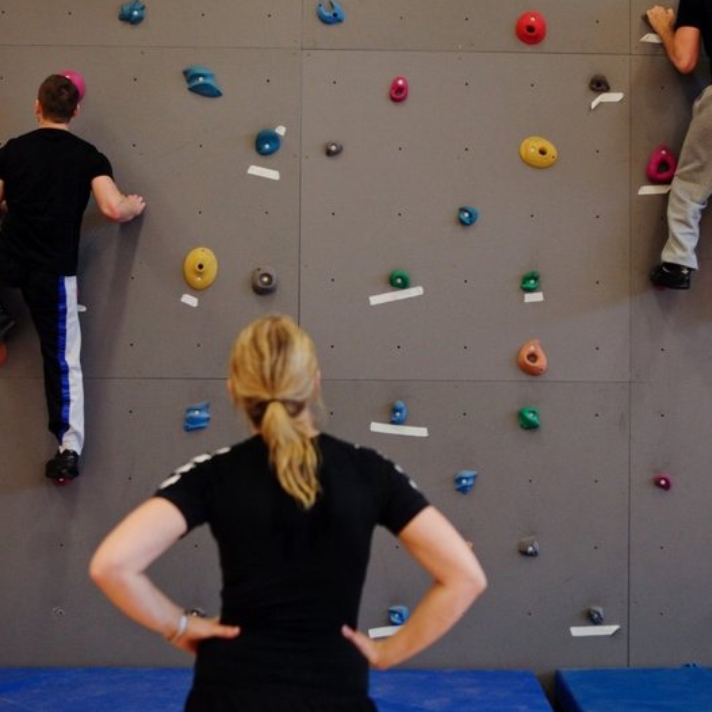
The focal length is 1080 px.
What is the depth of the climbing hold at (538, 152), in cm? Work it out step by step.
Endpoints: (518, 152), (559, 152)
Actual size ≈ 16.4 cm
Size in the image = 559 - 518 = 41 px
Distance from the camera = focal length · actual size / size in the image = 1080 · 16.4 / 41 = 432.0 cm
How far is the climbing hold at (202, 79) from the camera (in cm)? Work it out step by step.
Endpoints: (184, 69), (221, 96)
Actual size ≈ 18.5 cm
Size in the image = √((221 - 184)² + (96 - 69)²) = 46 px
Distance from the camera = focal length · actual size / size in the image = 1080 · 18.5 / 46 = 434.3 cm
